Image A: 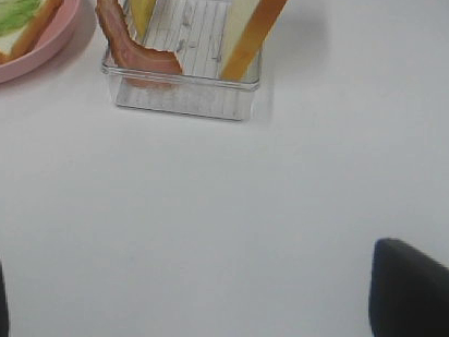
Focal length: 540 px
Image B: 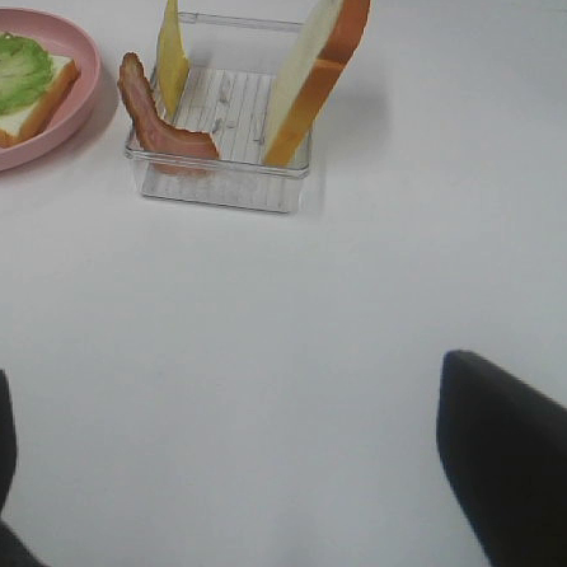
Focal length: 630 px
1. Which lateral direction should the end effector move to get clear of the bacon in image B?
right
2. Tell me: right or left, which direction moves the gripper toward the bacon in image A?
left
